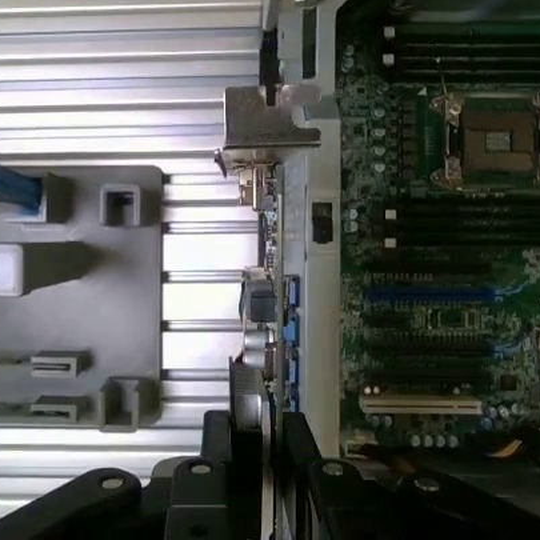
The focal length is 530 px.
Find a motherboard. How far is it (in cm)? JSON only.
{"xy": [491, 136], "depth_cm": 39.6}
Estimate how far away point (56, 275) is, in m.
0.358
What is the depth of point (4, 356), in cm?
42.3
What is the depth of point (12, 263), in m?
0.283
